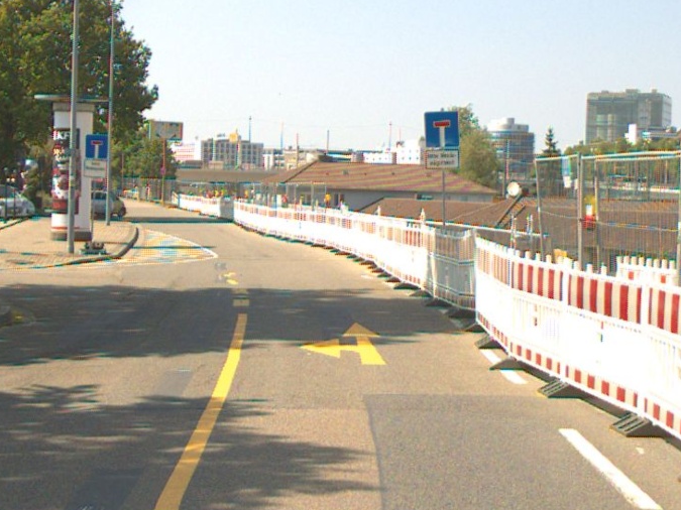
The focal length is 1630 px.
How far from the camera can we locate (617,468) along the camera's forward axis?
390 inches

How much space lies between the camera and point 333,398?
13.2 metres

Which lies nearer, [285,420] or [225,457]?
[225,457]

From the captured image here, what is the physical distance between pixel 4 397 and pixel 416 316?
30.3 ft

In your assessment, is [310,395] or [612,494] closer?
[612,494]

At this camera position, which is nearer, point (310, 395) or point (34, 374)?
point (310, 395)

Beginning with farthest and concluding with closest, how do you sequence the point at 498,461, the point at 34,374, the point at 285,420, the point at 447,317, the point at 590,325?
1. the point at 447,317
2. the point at 34,374
3. the point at 590,325
4. the point at 285,420
5. the point at 498,461

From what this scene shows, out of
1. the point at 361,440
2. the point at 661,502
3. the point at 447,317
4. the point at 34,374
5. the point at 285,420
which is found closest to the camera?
the point at 661,502

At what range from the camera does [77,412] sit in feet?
40.7

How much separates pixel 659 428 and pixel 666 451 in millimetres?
704

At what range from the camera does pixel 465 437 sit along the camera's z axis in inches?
434

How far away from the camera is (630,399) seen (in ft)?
39.4

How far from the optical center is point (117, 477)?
9.36m

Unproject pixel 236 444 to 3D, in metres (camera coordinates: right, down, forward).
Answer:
(-0.68, 1.18, 10.67)

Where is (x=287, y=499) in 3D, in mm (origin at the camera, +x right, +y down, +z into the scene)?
(-277, 1211, 8511)

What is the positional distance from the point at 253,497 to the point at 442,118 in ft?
64.3

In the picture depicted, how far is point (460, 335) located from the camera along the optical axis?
19.4 m

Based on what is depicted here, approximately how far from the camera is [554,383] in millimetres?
13847

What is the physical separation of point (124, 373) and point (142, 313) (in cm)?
727

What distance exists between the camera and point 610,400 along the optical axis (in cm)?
1313

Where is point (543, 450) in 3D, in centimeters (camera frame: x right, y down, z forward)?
(130, 119, 1043)

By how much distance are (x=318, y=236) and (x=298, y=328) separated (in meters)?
32.1

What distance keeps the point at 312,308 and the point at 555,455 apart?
13.2m
